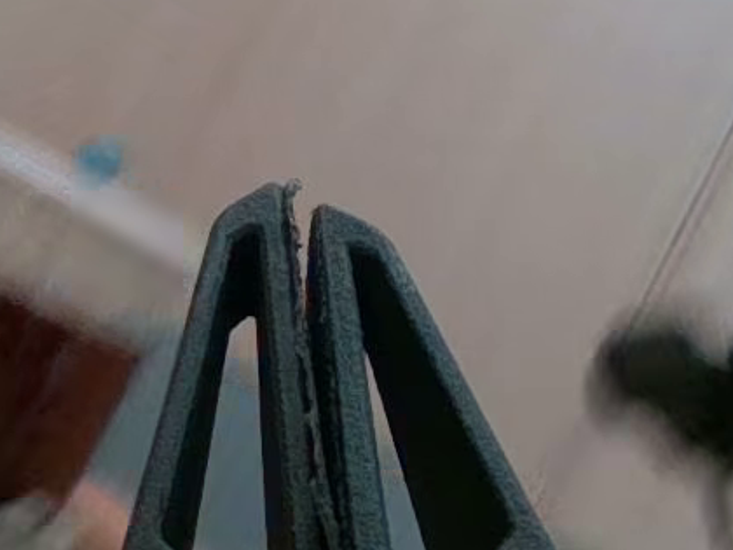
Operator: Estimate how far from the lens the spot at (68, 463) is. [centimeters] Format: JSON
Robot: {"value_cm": 65.4}
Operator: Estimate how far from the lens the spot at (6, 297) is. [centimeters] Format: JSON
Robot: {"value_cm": 64.5}
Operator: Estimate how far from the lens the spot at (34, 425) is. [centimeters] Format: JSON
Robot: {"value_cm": 65.2}
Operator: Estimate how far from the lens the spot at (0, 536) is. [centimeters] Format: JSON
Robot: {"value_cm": 64.4}
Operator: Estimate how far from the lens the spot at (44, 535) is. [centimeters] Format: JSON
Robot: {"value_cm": 65.6}
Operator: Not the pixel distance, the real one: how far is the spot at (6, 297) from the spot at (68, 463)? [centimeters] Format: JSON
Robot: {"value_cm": 10.5}
